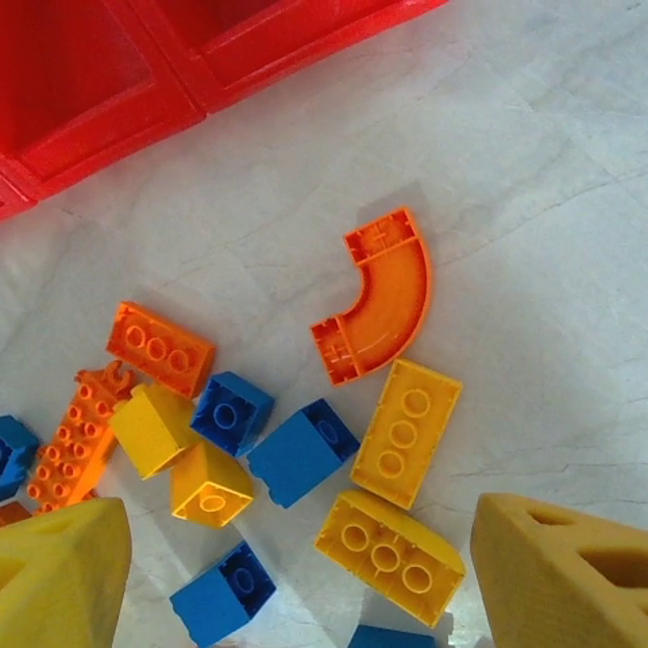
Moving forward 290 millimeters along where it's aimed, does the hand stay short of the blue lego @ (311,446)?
No.
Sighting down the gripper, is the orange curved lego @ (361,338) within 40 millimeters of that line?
No.
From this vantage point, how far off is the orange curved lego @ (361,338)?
Around 250 millimeters.
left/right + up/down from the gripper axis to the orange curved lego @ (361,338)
31 millimeters to the right and 43 millimeters down.
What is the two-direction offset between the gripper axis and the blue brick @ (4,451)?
187 millimeters to the left and 151 millimeters down.
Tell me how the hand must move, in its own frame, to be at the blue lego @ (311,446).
7 millimeters to the right, 84 millimeters down and 126 millimeters forward.
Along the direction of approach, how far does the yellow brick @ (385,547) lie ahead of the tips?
Around 110 millimeters.
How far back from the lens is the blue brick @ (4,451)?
Around 340 millimeters.
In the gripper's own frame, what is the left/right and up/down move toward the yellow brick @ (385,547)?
43 millimeters to the right and 131 millimeters down.
